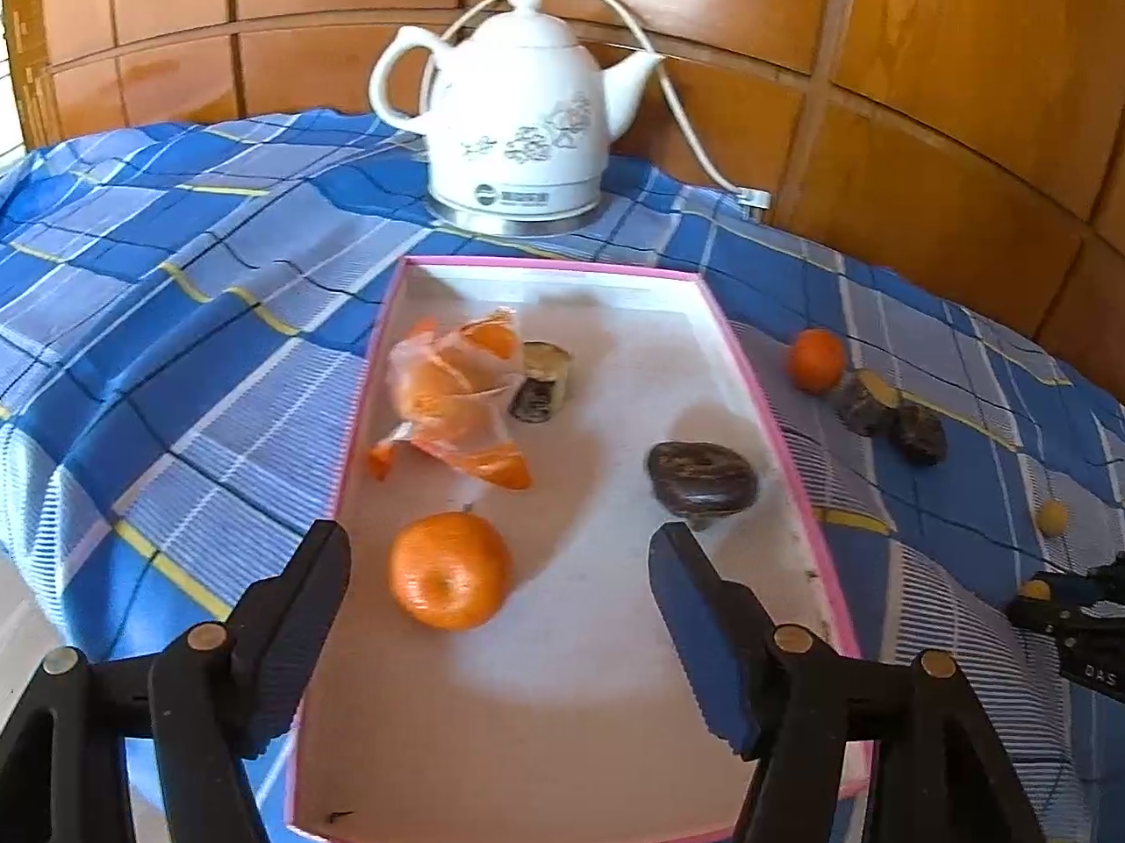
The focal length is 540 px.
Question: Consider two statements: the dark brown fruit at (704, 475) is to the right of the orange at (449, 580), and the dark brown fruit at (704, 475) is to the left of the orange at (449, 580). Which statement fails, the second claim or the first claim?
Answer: the second claim

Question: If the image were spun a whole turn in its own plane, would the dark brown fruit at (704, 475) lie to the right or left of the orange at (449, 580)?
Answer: right

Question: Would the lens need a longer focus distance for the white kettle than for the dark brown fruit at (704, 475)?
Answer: yes

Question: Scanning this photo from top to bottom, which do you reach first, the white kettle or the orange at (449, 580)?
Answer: the white kettle

